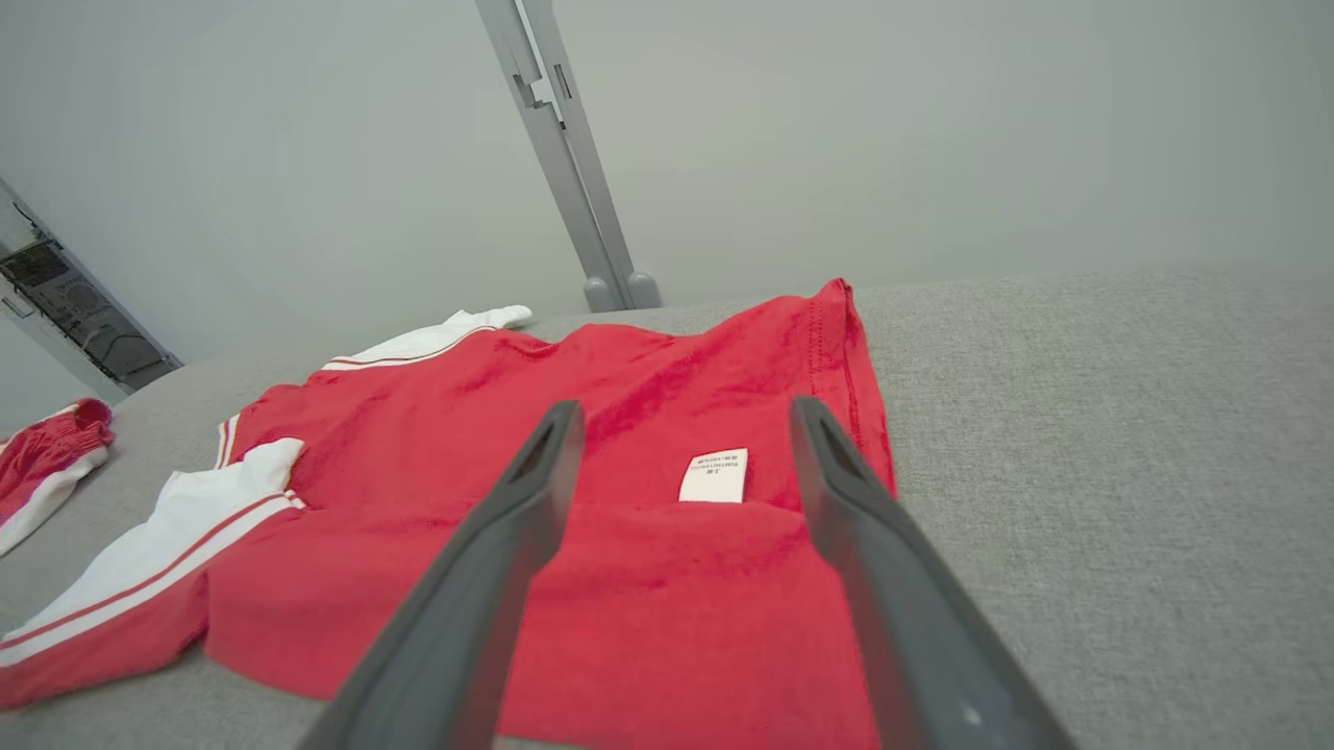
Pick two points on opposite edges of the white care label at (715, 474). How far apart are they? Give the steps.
Real size ≈ 2.6 cm
Endpoints: (684, 474), (744, 475)
Size in the image = √((744 - 684)² + (475 - 474)²) = 60 px
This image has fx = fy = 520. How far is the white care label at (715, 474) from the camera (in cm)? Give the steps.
Distance = focal length × real size / size in the image = 520 × 2.6 / 60 = 22.5 cm
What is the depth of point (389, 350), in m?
0.429
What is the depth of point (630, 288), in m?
0.741
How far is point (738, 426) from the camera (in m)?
0.254
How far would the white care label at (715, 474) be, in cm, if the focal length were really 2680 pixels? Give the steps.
Distance = focal length × real size / size in the image = 2680 × 2.6 / 60 = 116.1 cm
